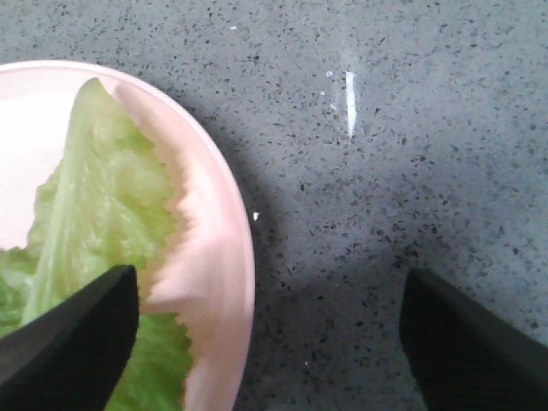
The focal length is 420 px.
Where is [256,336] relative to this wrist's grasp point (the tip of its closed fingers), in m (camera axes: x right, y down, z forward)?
(-0.007, 0.025, 0.042)

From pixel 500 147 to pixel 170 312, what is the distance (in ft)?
0.486

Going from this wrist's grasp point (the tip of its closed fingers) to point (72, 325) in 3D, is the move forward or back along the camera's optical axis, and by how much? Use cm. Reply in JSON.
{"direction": "back", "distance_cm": 3.7}

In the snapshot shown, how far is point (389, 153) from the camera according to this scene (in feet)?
0.606

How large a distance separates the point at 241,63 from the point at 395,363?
150 millimetres

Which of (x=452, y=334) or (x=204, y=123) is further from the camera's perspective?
(x=204, y=123)

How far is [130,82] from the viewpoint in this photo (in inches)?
7.08

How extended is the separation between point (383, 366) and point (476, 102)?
4.71 inches

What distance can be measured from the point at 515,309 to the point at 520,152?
6.5 centimetres

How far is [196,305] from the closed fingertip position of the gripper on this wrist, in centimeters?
4.4

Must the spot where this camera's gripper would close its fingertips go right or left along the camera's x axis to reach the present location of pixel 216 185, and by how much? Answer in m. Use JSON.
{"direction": "left", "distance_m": 0.022}

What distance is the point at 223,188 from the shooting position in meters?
0.156

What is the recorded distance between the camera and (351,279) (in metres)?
0.167

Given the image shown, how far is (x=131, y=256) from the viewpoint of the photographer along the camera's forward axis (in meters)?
0.153

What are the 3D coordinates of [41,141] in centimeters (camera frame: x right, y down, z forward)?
(-10.5, -2.3, 19.4)

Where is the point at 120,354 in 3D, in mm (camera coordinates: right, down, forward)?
(-38, 40, 107)

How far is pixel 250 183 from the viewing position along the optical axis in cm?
18.5

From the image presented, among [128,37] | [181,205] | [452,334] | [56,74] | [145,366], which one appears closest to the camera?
[452,334]

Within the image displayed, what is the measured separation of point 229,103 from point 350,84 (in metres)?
0.058

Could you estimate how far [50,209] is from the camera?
16.5 cm

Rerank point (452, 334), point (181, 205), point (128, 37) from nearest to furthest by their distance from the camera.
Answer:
1. point (452, 334)
2. point (181, 205)
3. point (128, 37)

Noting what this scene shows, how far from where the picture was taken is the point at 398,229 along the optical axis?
17.2 cm

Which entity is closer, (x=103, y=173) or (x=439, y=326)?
(x=439, y=326)

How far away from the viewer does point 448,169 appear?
0.587 feet

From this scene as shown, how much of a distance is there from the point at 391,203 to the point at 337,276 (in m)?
0.038

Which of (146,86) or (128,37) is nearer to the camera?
(146,86)

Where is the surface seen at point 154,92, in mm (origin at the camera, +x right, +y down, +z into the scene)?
(-49, -42, 176)
